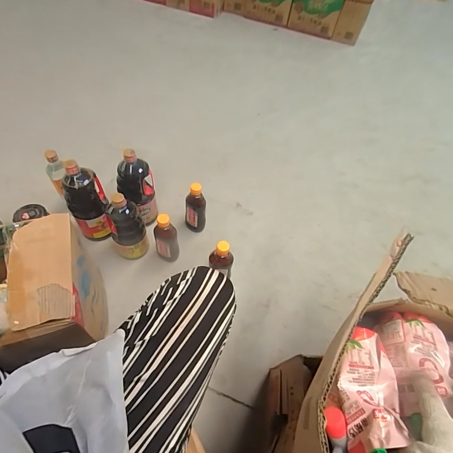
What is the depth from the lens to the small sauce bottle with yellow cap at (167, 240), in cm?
83.6
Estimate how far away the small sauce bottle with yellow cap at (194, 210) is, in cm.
91.4
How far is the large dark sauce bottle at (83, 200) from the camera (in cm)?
82.9
